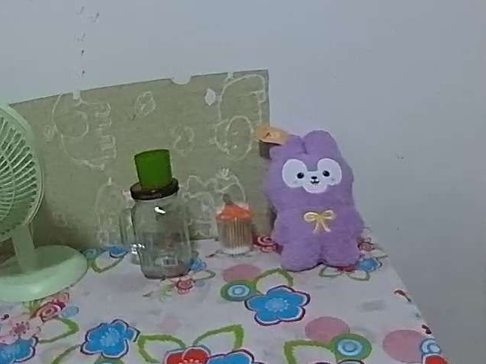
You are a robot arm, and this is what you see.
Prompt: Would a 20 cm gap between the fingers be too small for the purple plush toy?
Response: no

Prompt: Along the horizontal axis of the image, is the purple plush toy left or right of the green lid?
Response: right

